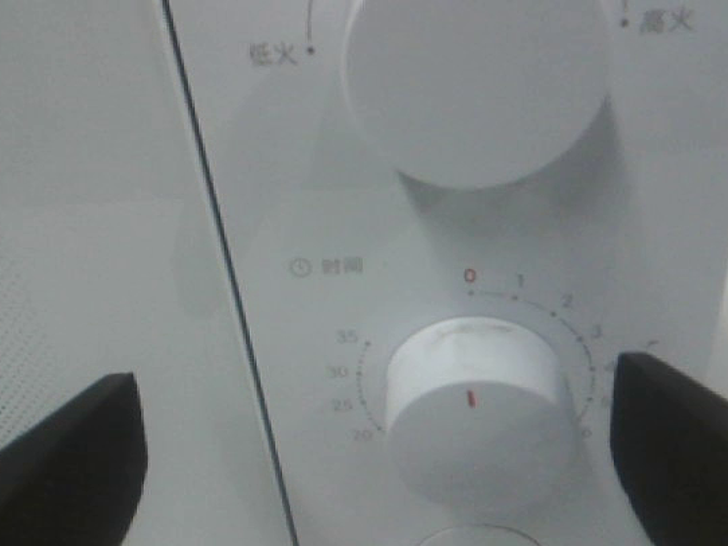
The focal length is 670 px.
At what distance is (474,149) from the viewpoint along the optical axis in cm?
9.6

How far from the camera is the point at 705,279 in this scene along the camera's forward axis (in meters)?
0.126

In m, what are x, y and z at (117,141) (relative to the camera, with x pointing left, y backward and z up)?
(0.044, -0.119, 0.023)

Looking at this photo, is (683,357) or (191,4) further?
(683,357)

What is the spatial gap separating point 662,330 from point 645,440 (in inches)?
1.23

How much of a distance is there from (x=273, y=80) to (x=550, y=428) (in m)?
0.080

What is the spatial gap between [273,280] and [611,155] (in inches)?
2.61

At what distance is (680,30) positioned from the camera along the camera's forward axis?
0.335ft

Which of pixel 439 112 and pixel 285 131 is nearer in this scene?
pixel 439 112

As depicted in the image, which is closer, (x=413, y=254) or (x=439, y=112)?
(x=439, y=112)

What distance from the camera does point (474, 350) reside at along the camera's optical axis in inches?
4.99

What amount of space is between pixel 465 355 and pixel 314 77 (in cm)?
5.7

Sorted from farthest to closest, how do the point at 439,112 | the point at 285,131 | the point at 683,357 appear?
the point at 683,357, the point at 285,131, the point at 439,112

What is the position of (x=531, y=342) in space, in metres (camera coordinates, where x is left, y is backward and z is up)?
(-0.032, -0.131, -0.013)

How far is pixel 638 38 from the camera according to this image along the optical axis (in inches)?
4.05

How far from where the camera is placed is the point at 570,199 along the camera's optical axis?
118 millimetres

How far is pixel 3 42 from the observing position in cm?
11.1

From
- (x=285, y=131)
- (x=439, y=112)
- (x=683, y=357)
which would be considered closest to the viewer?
(x=439, y=112)

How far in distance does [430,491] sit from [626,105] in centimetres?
8.2

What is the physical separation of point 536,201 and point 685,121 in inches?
1.06

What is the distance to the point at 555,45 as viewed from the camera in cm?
8.8

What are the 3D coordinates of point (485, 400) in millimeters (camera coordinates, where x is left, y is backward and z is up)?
(-22, -123, -23)

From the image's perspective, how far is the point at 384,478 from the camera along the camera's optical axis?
0.161 m
